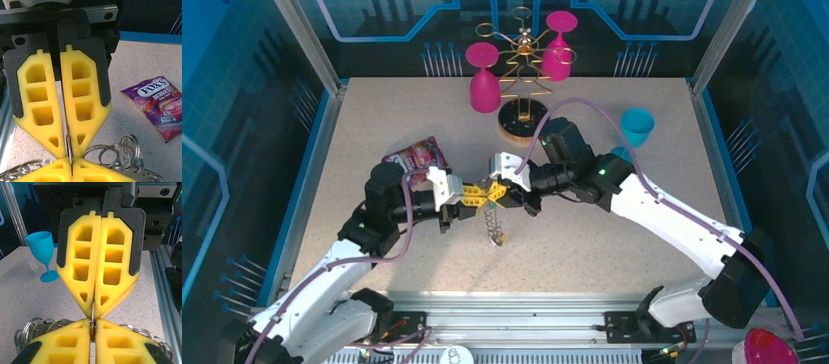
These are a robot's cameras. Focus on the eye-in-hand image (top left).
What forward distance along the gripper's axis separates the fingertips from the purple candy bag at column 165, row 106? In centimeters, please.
approx. 29.2 centimeters

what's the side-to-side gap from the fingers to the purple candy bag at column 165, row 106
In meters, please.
right: 0.225 meters

